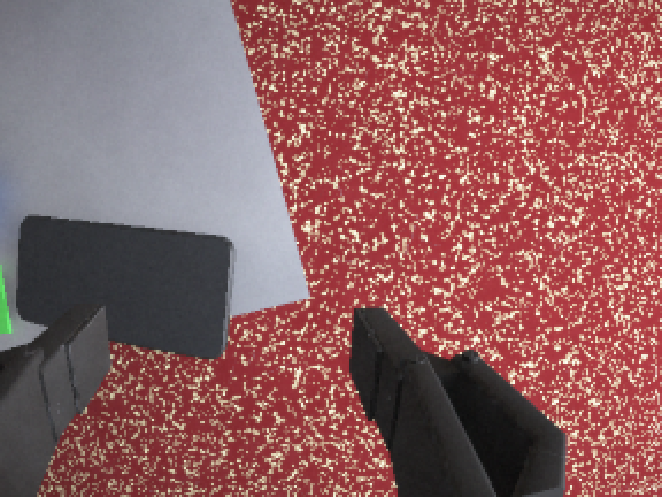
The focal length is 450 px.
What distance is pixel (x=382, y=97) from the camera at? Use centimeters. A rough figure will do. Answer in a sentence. Pixel (x=382, y=97) has a depth from the camera of 25 cm.
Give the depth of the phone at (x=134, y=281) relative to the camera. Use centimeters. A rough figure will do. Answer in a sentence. From the lens, the phone at (x=134, y=281) is about 24 cm away.
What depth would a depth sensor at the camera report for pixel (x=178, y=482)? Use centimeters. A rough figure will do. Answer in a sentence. Judging by eye, pixel (x=178, y=482) is 26 cm from the camera.
